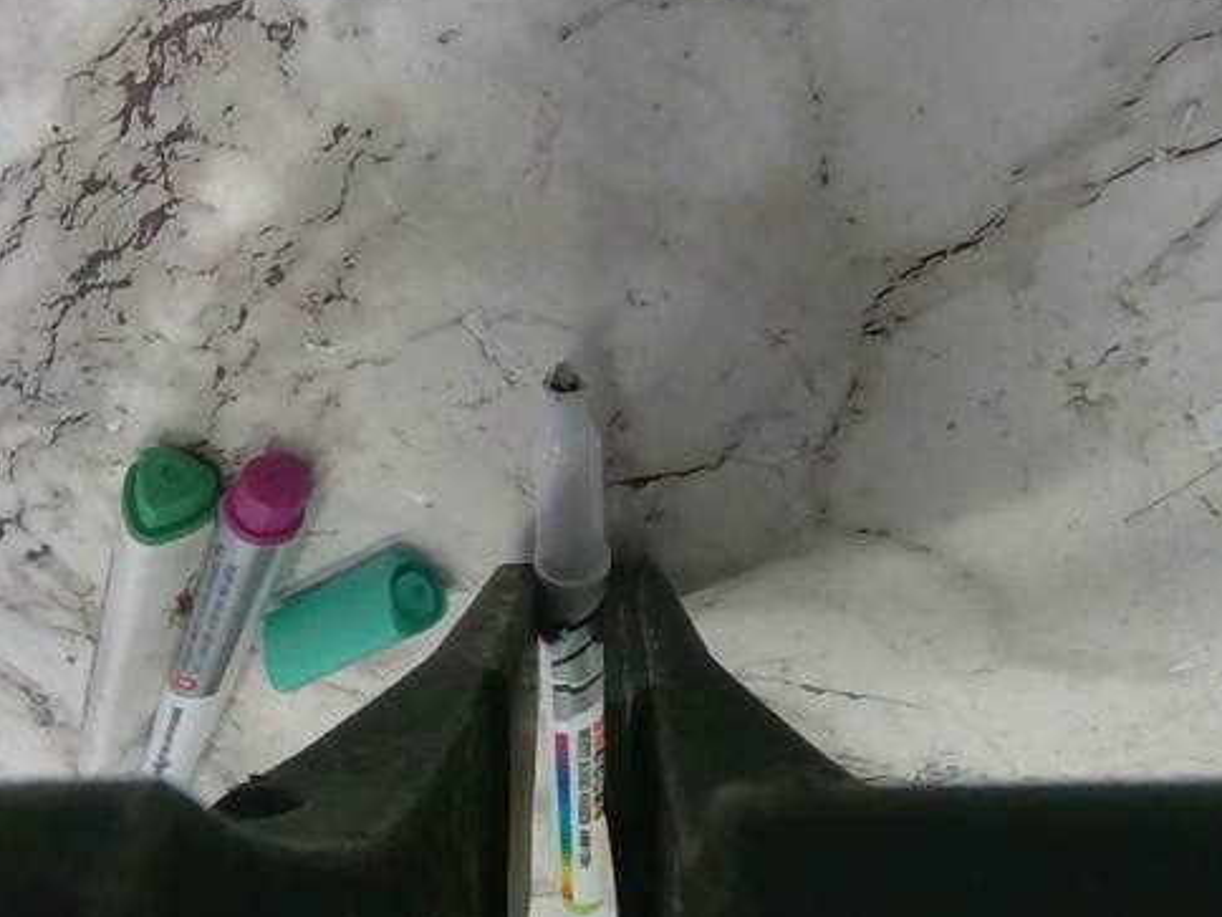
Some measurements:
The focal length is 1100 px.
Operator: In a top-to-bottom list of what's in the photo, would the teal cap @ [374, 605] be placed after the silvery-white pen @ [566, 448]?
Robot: Yes.
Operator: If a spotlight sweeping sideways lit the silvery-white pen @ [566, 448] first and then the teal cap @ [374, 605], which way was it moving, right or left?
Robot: Left.
